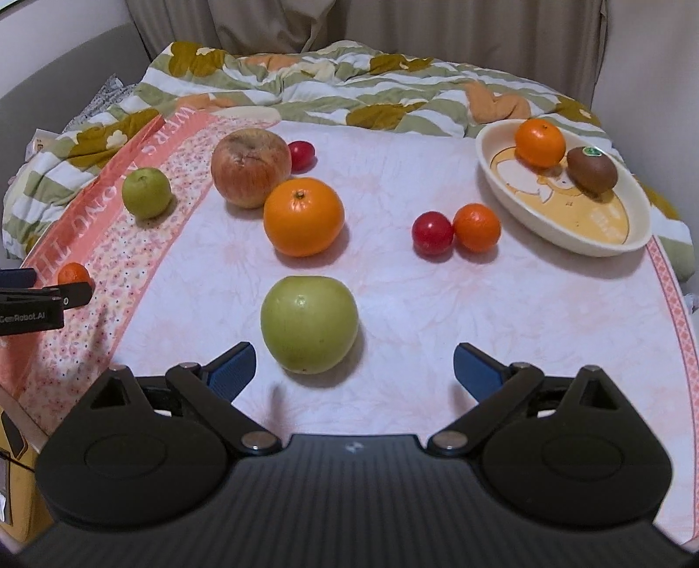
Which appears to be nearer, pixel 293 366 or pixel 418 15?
pixel 293 366

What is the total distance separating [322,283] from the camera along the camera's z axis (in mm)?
170

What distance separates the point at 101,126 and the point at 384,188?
1028 millimetres

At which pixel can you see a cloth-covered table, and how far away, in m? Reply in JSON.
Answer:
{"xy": [437, 306], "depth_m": 0.211}

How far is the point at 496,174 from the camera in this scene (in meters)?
0.287

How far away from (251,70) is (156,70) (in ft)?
1.262

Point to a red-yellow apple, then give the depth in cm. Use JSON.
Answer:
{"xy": [250, 167], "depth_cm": 23.7}

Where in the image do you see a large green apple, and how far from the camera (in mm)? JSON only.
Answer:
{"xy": [309, 323], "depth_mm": 158}

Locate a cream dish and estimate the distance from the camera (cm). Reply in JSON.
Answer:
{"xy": [511, 206], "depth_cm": 23.5}

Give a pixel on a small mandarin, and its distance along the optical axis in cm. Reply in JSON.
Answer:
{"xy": [476, 227], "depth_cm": 21.7}

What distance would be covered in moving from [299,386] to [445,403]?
0.085 metres

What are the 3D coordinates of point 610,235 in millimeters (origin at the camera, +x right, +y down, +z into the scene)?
(244, -31, 235)

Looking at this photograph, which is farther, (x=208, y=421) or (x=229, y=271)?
(x=229, y=271)

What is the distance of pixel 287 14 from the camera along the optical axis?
1015 millimetres

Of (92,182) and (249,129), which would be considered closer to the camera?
(249,129)

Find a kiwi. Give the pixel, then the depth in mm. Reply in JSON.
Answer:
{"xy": [592, 169], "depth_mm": 250}

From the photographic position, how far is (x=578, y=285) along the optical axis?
212 mm

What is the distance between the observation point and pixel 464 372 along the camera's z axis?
0.123 metres

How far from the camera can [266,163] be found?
0.243 metres

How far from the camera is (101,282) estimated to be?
23.6 centimetres

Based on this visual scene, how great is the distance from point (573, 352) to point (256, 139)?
0.293 m

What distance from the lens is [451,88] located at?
77.2cm

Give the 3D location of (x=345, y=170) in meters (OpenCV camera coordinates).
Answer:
(-0.006, -0.095, 0.307)
